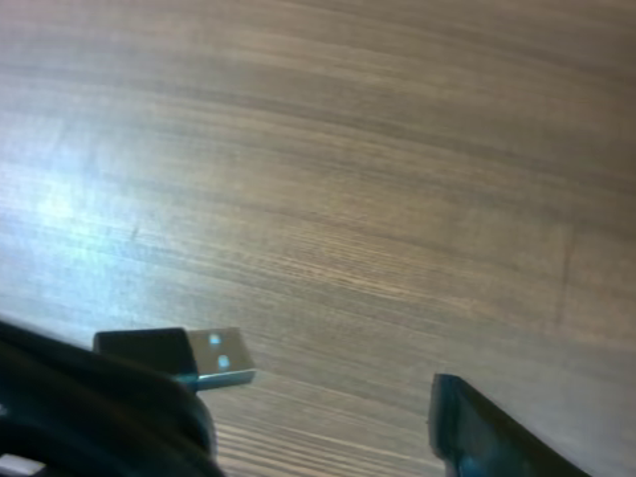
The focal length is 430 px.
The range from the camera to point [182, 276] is 37.2cm.
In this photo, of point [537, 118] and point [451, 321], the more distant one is point [537, 118].
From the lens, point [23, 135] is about 41.3cm away.
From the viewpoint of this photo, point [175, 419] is 8.0cm away.
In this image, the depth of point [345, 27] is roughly 44.8cm.
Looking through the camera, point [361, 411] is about 34.0cm away.
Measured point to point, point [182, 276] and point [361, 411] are 18.7cm apart.
